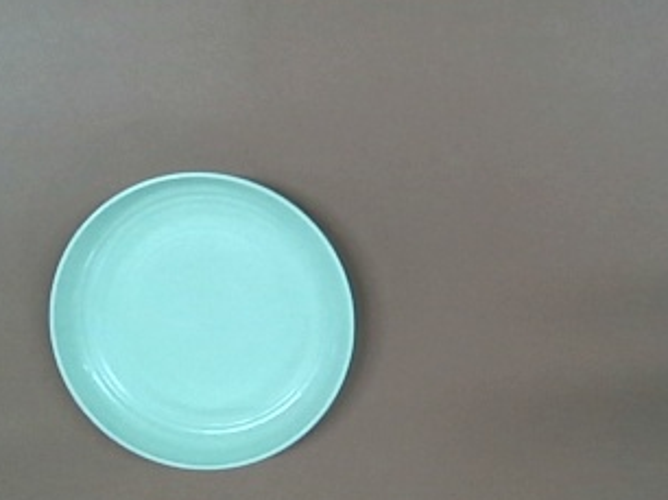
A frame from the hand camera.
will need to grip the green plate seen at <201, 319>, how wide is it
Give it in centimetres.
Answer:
20.0 centimetres
